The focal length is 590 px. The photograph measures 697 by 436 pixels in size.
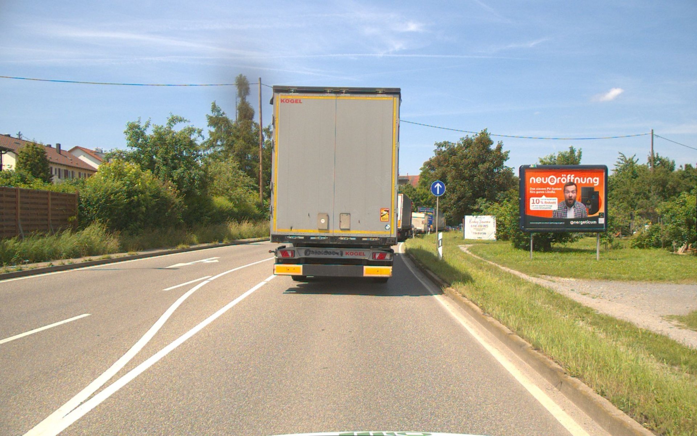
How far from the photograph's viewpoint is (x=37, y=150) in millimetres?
56997

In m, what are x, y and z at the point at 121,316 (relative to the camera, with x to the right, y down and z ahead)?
(-3.50, 1.46, 8.81)

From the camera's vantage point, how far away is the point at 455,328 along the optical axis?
8366 millimetres

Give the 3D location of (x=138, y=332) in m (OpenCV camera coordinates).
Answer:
(-2.83, 1.48, 7.71)

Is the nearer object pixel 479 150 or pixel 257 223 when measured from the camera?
pixel 257 223

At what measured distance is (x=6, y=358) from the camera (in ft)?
20.6

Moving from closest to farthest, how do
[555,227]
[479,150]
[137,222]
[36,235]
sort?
[36,235] → [137,222] → [555,227] → [479,150]

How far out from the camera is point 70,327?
7934 millimetres

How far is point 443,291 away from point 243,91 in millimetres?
47928

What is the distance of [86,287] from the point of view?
40.1 feet

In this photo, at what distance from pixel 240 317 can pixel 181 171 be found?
21999 mm

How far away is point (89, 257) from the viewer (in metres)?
19.2

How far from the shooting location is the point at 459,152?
49.5 m

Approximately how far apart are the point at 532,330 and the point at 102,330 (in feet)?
18.2

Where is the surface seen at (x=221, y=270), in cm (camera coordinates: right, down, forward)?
(-379, 151, 1674)

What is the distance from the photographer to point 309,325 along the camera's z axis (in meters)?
8.42

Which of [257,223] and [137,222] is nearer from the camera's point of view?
[137,222]

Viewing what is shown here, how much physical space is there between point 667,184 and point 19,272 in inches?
2412

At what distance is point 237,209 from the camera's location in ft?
129

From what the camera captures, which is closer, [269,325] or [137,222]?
[269,325]

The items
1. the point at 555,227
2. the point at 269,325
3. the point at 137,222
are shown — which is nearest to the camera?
the point at 269,325

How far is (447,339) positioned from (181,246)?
18356 mm

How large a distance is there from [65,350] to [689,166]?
261 ft
